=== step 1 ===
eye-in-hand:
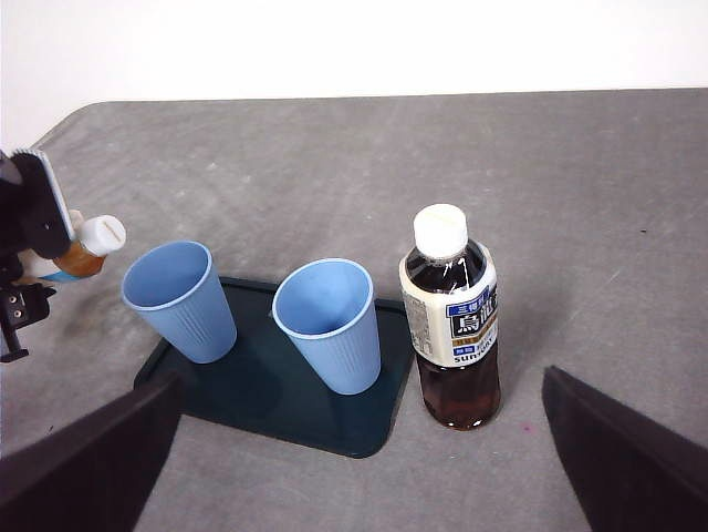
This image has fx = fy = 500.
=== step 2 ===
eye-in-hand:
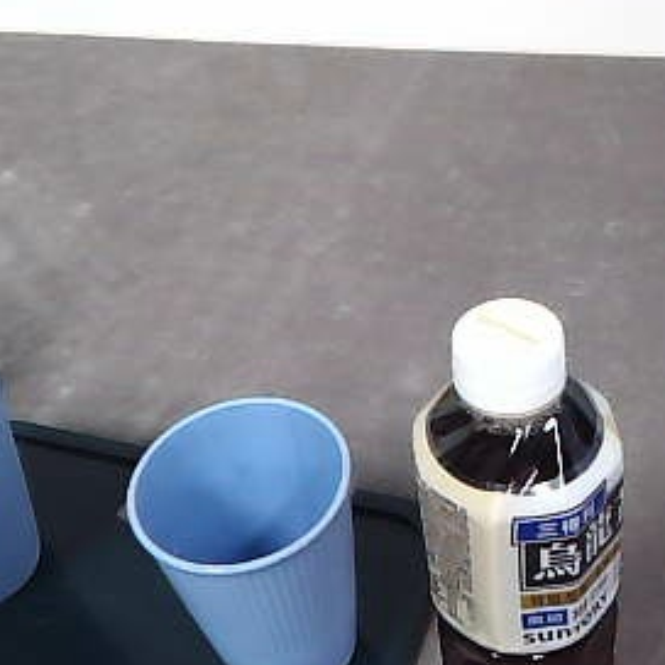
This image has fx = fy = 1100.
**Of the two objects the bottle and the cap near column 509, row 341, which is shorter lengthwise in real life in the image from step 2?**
cap

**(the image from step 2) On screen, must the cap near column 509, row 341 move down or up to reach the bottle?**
down

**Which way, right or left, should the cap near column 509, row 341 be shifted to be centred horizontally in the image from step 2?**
left

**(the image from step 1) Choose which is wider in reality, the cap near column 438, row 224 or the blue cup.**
blue cup

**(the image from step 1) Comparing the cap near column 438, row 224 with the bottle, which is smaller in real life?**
cap

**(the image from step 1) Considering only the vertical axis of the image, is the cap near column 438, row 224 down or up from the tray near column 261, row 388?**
up

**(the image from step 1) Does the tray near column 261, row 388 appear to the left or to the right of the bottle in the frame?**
left

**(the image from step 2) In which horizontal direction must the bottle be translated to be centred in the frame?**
left

